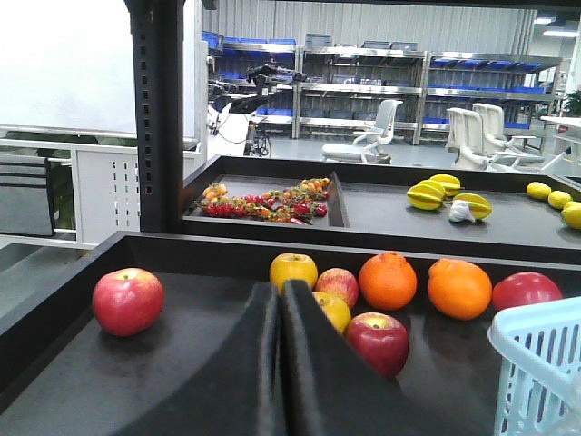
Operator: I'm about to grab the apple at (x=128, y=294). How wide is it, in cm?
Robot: 8.9 centimetres
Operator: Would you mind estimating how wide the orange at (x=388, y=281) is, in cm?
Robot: 9.2 centimetres
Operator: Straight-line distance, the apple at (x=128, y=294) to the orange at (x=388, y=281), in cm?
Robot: 39.1 centimetres
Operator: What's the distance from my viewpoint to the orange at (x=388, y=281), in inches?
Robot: 28.2 inches
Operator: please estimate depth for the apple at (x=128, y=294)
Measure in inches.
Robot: 23.4 inches
